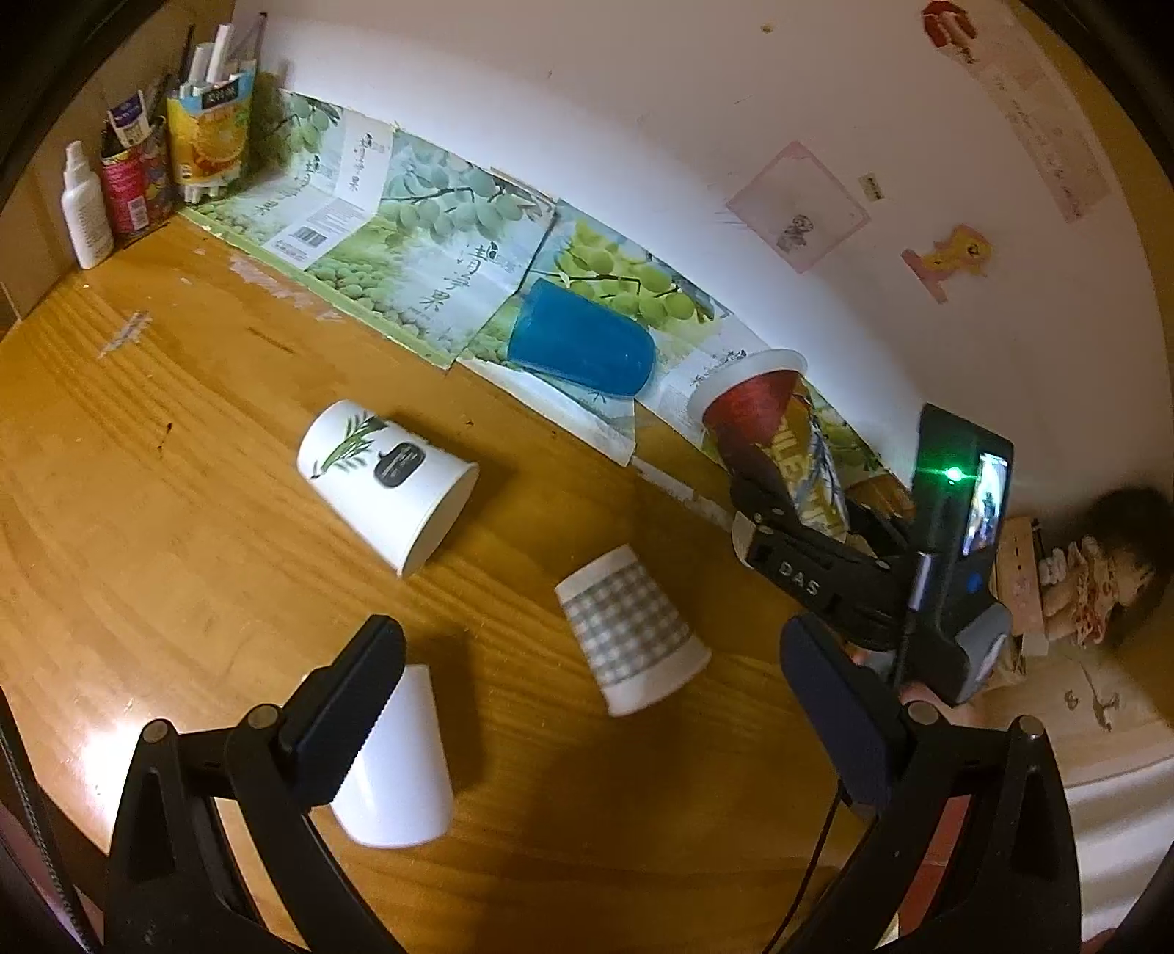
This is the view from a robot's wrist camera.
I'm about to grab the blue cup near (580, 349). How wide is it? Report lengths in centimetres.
Maybe 6.2 cm.

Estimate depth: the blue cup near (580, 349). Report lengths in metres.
I'd estimate 0.311 m.

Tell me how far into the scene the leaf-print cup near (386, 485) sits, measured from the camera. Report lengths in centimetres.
19.6 cm, roughly.

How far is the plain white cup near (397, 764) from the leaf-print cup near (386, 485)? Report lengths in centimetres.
approx 12.9 cm

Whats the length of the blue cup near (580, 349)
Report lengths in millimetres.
Approximately 107 mm.

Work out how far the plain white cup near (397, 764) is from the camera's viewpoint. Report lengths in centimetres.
Roughly 16.1 cm from the viewpoint.

